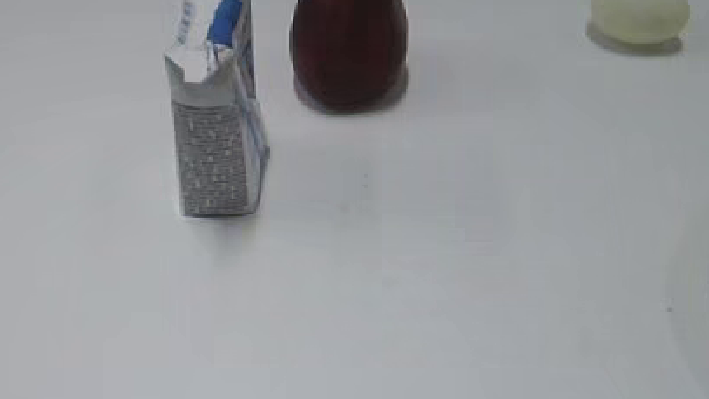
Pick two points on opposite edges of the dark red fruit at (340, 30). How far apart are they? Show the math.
Real span ≈ 6.7 cm
Opposite edges: (290, 30), (406, 30)
Span in the image = 406 - 290 = 116 px
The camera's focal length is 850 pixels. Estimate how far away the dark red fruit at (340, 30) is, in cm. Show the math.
Distance from the camera = focal length * real span / span in the image = 850 * 6.7 / 116 = 49.1 cm
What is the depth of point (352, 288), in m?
0.415
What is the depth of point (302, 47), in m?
0.496
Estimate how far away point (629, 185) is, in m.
0.464
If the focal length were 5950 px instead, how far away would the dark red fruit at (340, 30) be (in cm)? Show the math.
Distance from the camera = focal length * real span / span in the image = 5950 * 6.7 / 116 = 343.7 cm
